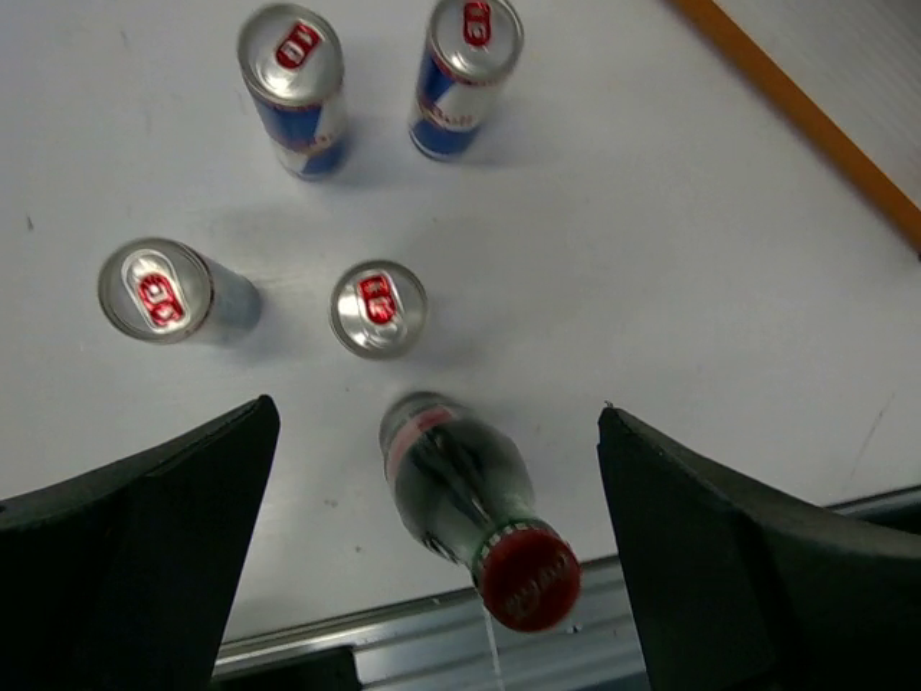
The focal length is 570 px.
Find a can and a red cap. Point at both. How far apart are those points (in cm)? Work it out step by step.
Can: pixel (289, 51), depth: about 28.0 cm
Red cap: pixel (533, 572), depth: about 14.4 cm
Offset across the image: about 23.1 cm
Depth offset = 28.0 - 14.4 = 13.6 cm
Distance = sqrt(offset across the image^2 + depth offset^2) = sqrt(23.1^2 + 13.6^2) = 26.8 cm
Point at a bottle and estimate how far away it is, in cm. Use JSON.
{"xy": [455, 474], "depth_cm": 21.0}
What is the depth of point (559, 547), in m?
0.147
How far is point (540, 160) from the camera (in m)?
0.439
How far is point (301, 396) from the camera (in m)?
0.409
